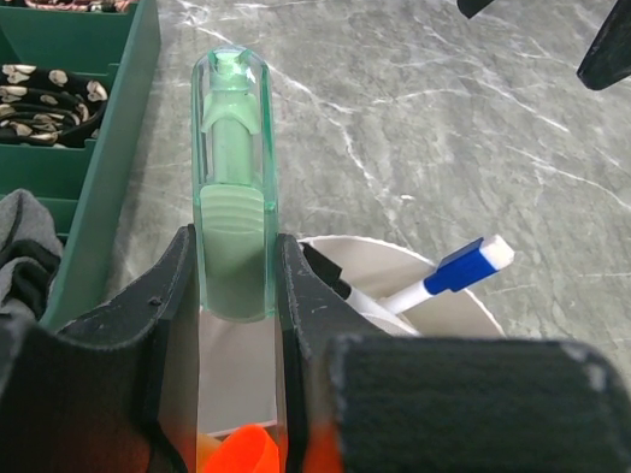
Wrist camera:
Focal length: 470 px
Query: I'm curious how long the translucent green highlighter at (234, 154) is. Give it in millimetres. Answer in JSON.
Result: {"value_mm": 79}
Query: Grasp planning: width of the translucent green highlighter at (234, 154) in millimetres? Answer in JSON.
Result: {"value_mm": 24}
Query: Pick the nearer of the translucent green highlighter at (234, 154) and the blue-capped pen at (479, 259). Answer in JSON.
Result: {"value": "translucent green highlighter"}
